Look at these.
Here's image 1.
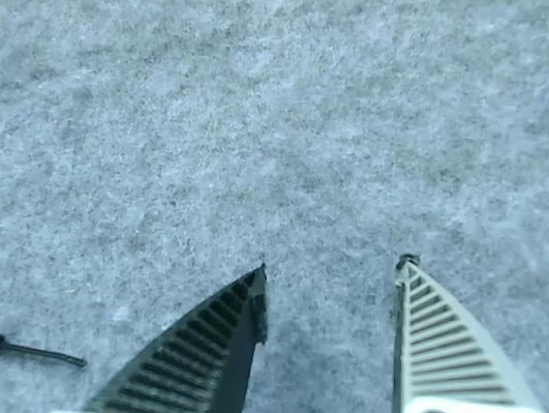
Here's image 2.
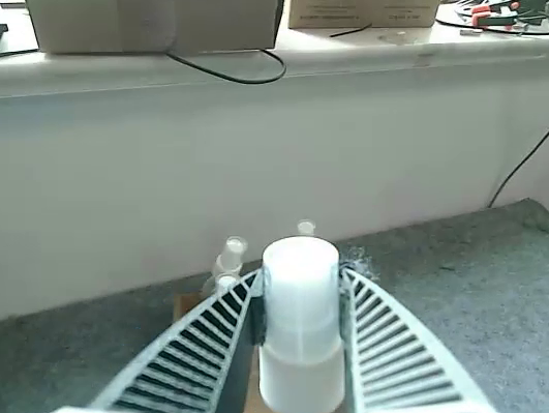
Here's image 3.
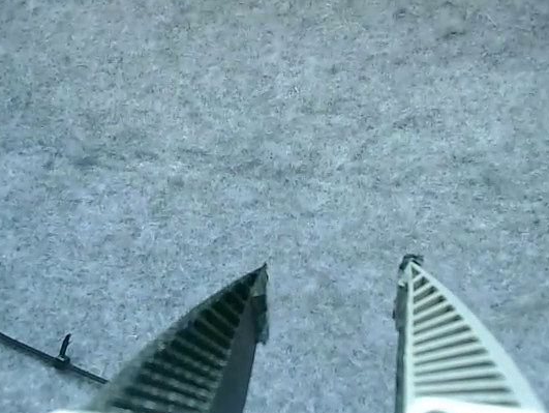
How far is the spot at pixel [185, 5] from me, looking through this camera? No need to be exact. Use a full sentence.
The range from the camera to the spot at pixel [185, 5] is 0.24 metres.
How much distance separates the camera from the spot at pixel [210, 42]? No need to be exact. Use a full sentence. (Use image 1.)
From the lens, the spot at pixel [210, 42] is about 0.16 metres away.
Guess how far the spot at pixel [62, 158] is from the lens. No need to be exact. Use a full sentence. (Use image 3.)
Along the camera's viewing axis, the spot at pixel [62, 158] is 0.22 metres out.
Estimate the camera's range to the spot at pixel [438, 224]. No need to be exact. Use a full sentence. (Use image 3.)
The spot at pixel [438, 224] lies at roughly 0.19 metres from the camera.
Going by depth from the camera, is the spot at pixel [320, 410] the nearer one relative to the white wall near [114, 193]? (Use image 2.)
yep
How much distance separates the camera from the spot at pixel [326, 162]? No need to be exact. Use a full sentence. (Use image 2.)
The camera is separated from the spot at pixel [326, 162] by 0.55 metres.
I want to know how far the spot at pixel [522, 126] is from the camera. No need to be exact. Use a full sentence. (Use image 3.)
The range from the camera to the spot at pixel [522, 126] is 0.20 metres.
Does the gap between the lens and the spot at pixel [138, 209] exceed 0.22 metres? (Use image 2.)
yep
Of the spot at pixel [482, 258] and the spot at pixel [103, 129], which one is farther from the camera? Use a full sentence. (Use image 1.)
Seen from the camera, of the spot at pixel [103, 129] and the spot at pixel [482, 258] the further one is the spot at pixel [103, 129].
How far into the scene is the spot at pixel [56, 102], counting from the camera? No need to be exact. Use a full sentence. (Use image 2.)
The camera is separated from the spot at pixel [56, 102] by 0.39 metres.
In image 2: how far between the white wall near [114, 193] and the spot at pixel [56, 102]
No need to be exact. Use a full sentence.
The 3D distance between the white wall near [114, 193] and the spot at pixel [56, 102] comes to 0.11 metres.
